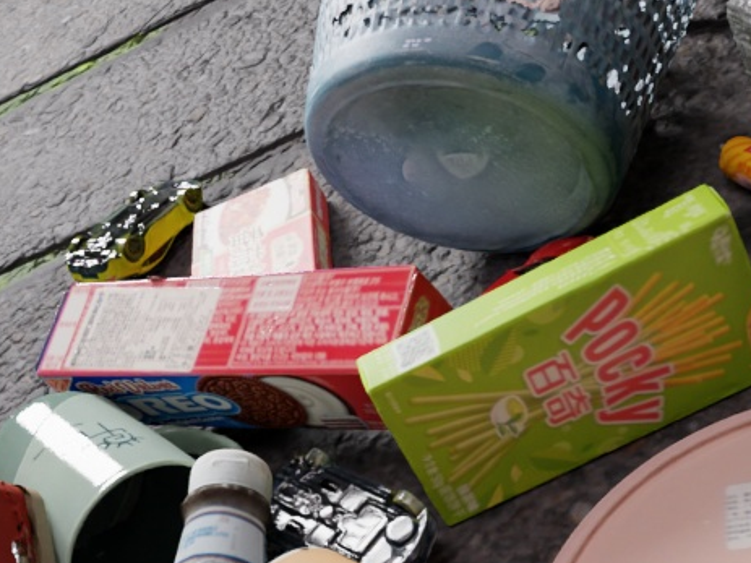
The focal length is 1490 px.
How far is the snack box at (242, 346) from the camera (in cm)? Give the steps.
Edges: (49, 330), (448, 309)
Actual size ≈ 18.8 cm
Size in pixels = √((448 - 49)² + (330 - 309)²) = 400 px
Distance from the camera = focal length × actual size / size in pixels = 1490 × 18.8 / 400 = 70.0 cm
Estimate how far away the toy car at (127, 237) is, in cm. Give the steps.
Edges: (73, 280), (201, 185)
Actual size ≈ 9.7 cm
Size in pixels = √((201 - 73)² + (280 - 185)²) = 159 px
Distance from the camera = focal length × actual size / size in pixels = 1490 × 9.7 / 159 = 90.9 cm
